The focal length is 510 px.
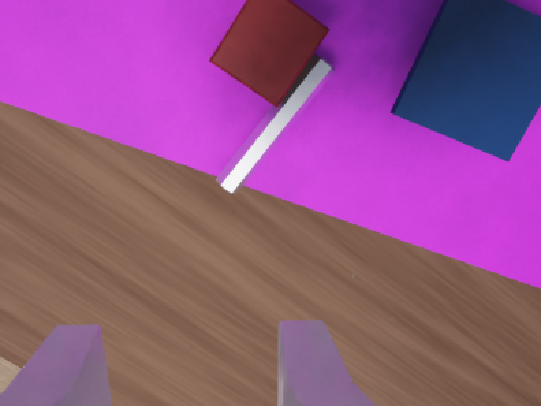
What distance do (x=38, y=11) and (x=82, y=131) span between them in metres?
0.043

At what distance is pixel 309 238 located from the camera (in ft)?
0.685

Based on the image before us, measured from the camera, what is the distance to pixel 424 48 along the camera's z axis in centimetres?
18.4

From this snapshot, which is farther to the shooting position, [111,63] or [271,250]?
[271,250]

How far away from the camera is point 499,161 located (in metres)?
0.202

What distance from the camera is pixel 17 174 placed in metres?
0.193

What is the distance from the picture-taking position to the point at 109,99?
7.32 inches

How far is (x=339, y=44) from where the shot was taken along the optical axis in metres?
0.185

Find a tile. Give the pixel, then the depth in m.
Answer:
(482, 70), 0.186 m

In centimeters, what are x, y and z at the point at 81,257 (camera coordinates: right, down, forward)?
(-7.7, 2.2, 20.5)

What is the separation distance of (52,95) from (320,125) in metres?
0.099

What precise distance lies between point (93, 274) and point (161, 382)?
59 mm

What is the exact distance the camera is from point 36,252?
20.3 cm

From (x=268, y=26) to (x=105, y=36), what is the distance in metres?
0.060

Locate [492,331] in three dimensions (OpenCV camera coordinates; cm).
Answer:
(9.7, 5.6, 22.7)

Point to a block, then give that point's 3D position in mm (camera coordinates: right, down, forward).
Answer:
(269,43), at (0, -51, 165)

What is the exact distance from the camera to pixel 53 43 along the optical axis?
179 millimetres
